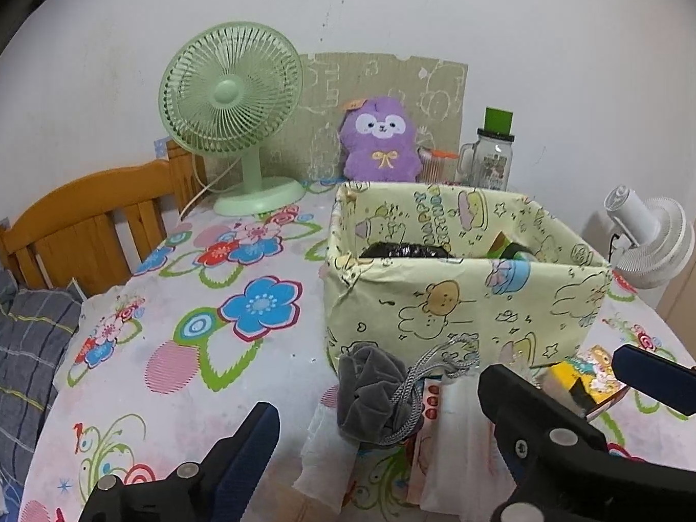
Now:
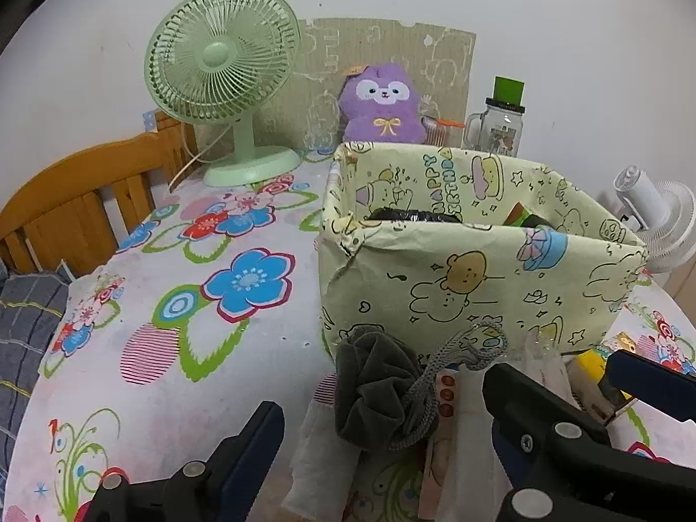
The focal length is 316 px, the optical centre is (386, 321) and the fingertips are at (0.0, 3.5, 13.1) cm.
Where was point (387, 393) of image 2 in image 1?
[379, 394]
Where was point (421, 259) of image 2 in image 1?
[405, 288]
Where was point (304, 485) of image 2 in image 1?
[311, 471]
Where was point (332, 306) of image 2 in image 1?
[335, 327]
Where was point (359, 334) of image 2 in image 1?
[356, 349]
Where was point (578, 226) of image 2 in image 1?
[553, 252]
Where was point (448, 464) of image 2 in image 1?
[431, 456]
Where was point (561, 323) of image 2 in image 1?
[534, 338]
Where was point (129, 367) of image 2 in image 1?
[153, 378]
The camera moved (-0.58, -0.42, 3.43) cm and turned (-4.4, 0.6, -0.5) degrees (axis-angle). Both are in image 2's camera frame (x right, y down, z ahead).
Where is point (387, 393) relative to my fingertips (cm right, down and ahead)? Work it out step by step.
Same point in image 1: (379, 394)
Lens distortion: small
Without the rotation = (379, 394) rotated by (4.4, -0.6, 0.5) degrees = (375, 369)
Parallax in y = 369 - 393 = -24 px
Pixels from centre = 369 - 321 = 48 px
Depth = (focal length * move down - pixels from centre * move ahead) / parallax = (316 * (-0.42) - 48 * 3.43) / (-24) = (-132.72 - 164.64) / (-24) = -297.36 / (-24) = 12.4 cm
Right of the camera = (x - centre x) * depth / focal length = (387 - 386) * 12.4 / 316 = 0.0 cm
Down from the camera = (y - centre y) * depth / focal length = (393 - 321) * 12.4 / 316 = 2.8 cm
Offset = (right, down, depth) - fingertips = (0.0, 2.8, 12.4) - (0.0, 3.5, 13.1) = (0.0, -0.7, -0.7) cm
Between the fingers? yes
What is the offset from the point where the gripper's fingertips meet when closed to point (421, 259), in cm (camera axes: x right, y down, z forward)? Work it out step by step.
Same point in image 1: (405, 288)
Lens distortion: small
Without the rotation = (405, 288) rotated by (4.4, -0.6, 0.5) degrees = (402, 263)
Parallax in x = 402 - 421 = -19 px
Pixels from centre = 402 - 386 = 16 px
Depth = (focal length * move right - pixels from centre * move ahead) / parallax = (316 * (-0.58) - 16 * 3.43) / (-19) = (-183.28 - 54.88) / (-19) = -238.16 / (-19) = 12.5 cm
Right of the camera = (x - centre x) * depth / focal length = (421 - 386) * 12.5 / 316 = 1.4 cm
Down from the camera = (y - centre y) * depth / focal length = (259 - 321) * 12.5 / 316 = -2.5 cm
Offset = (right, down, depth) - fingertips = (1.4, -2.5, 12.5) - (0.0, 3.5, 13.1) = (1.4, -6.0, -0.6) cm
Between the fingers? no
